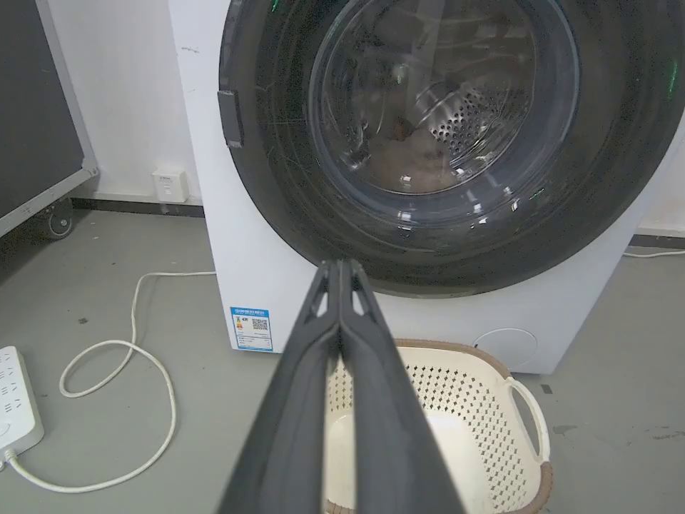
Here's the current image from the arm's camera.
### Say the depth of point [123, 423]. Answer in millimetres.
589 millimetres

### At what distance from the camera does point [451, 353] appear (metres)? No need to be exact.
0.55 metres

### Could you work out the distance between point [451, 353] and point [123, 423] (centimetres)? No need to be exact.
56 centimetres

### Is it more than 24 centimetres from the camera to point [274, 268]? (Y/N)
Y

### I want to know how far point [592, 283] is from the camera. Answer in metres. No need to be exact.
0.52 metres

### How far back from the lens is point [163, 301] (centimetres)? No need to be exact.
84 centimetres

